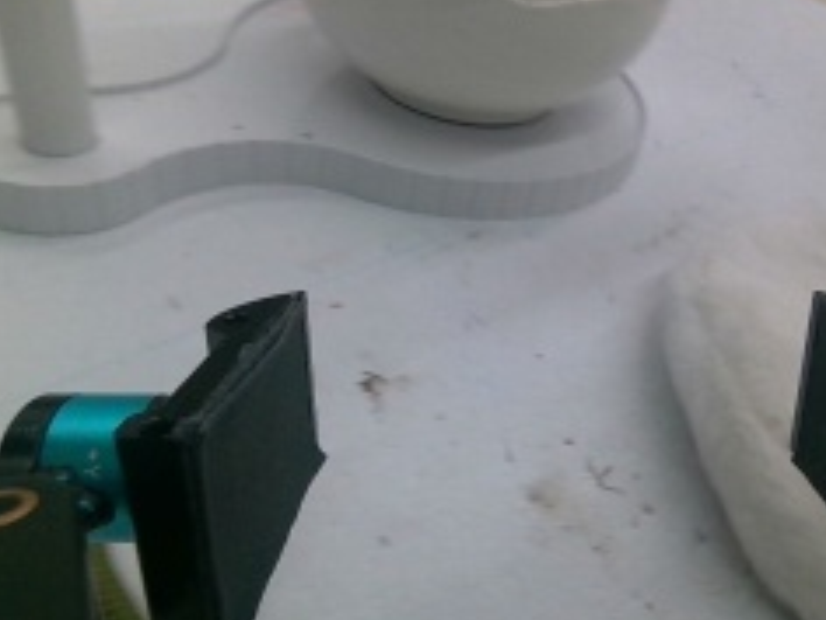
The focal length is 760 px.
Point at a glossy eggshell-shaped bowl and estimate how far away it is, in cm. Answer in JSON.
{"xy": [491, 12], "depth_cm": 21.6}
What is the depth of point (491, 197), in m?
0.251
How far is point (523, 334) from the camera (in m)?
0.215
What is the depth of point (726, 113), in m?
0.372
